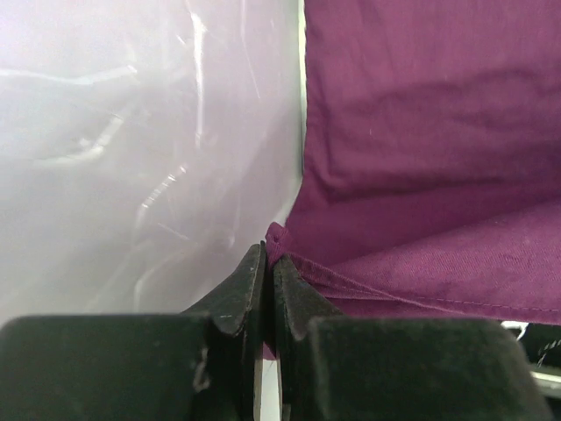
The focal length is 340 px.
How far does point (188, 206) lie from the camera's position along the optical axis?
167mm

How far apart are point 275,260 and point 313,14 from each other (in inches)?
8.80

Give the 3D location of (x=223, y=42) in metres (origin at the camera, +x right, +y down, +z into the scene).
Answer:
(-0.028, -0.092, 0.184)

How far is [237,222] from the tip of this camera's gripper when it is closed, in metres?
0.075

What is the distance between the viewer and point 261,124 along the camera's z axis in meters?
0.242

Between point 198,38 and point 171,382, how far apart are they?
6.58 inches

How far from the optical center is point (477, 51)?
0.237 m

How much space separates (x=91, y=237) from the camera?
11.5 centimetres

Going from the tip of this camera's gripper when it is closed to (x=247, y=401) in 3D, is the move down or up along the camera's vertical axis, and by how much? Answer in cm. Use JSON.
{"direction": "down", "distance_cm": 1.9}

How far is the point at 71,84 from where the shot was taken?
0.338 feet

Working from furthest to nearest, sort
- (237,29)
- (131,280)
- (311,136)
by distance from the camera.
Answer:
(311,136), (237,29), (131,280)

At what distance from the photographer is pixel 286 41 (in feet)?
0.887

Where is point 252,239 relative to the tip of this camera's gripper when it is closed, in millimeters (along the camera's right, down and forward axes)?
(-13, 1, 97)

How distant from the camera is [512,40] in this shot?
22.9 centimetres

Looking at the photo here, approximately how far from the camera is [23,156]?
91 millimetres

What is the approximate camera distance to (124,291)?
5.15 inches

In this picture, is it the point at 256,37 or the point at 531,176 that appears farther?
the point at 531,176

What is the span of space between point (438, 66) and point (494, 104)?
0.049 metres

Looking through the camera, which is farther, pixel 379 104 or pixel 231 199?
pixel 379 104

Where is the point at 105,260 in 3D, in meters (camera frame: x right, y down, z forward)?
(-0.060, 0.017, 0.121)

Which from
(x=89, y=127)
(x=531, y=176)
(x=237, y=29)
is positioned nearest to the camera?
(x=89, y=127)

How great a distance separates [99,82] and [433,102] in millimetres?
232

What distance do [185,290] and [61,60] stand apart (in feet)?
0.365

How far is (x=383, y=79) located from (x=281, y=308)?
9.18 inches

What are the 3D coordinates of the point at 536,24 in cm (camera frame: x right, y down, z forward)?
(17.1, -12.3, 22.2)

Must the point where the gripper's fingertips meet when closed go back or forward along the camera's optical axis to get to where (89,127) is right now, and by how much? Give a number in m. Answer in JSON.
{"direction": "back", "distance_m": 0.039}
